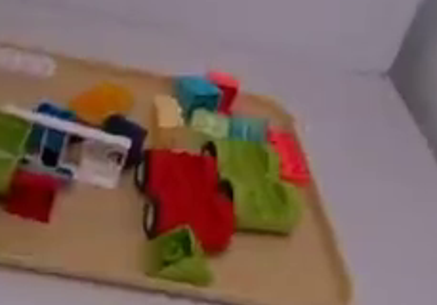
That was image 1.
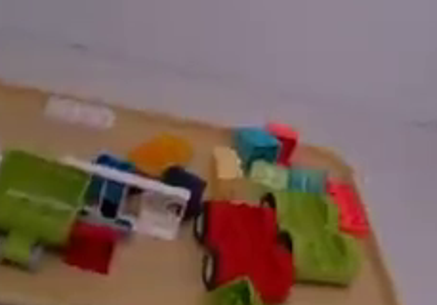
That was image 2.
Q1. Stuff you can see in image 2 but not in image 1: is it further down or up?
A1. Up.

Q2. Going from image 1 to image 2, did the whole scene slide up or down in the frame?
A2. Down.

